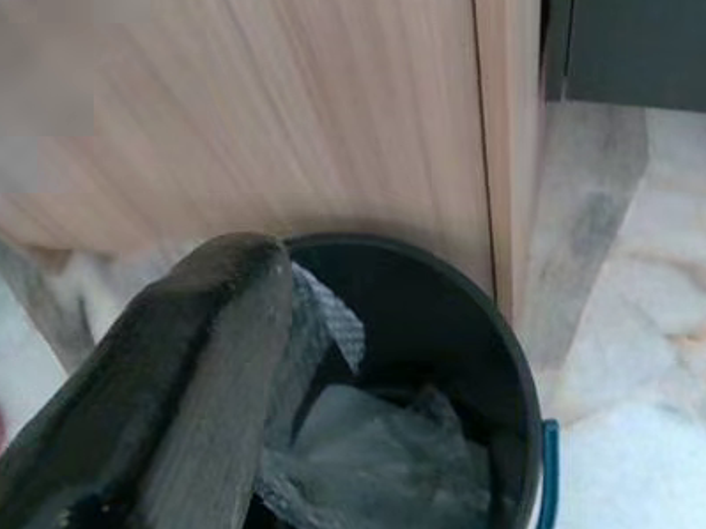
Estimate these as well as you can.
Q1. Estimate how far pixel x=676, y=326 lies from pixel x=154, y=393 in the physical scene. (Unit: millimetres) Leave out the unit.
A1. 735

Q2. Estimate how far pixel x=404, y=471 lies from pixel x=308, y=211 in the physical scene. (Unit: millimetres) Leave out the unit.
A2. 217

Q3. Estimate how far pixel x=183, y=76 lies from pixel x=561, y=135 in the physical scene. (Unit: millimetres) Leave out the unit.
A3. 503

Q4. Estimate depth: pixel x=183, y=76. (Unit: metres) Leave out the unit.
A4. 0.445

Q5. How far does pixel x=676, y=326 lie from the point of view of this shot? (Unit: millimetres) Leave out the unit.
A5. 710

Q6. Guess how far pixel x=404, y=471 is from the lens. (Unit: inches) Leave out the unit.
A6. 22.6

